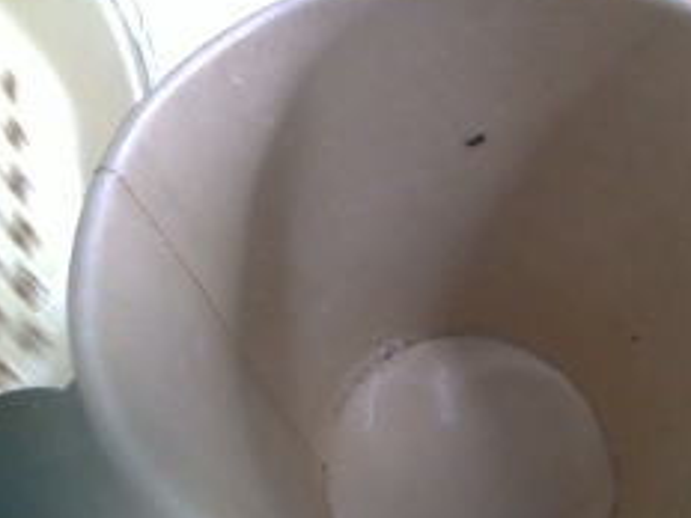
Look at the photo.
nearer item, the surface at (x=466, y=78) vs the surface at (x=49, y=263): The surface at (x=466, y=78).
